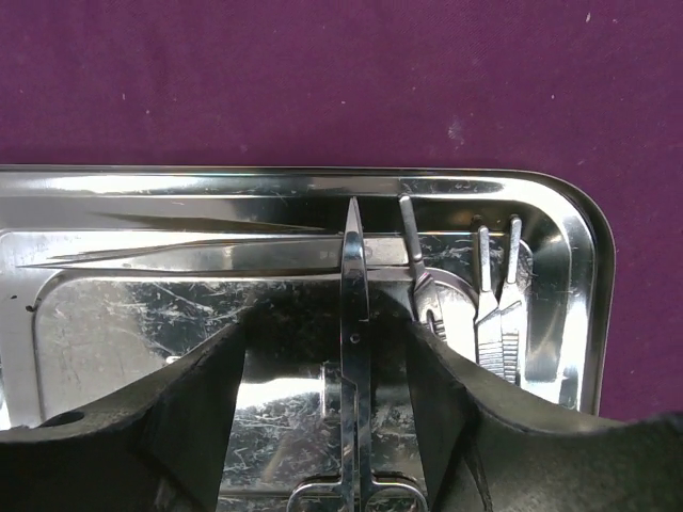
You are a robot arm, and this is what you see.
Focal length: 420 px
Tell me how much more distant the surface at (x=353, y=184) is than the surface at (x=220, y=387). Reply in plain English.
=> By about 2.5 cm.
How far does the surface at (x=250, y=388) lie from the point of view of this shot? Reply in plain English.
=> Approximately 15.5 cm.
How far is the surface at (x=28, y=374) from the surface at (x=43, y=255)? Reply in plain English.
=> Close to 4.8 cm.
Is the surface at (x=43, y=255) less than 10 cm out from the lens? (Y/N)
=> N.
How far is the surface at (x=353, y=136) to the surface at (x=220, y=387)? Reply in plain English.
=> Approximately 9.0 cm.
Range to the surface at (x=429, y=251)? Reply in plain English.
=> Close to 14.4 cm.
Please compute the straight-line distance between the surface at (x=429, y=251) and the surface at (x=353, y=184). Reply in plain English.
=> They're about 3.5 cm apart.
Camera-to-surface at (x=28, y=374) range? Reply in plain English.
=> That's 15.8 cm.
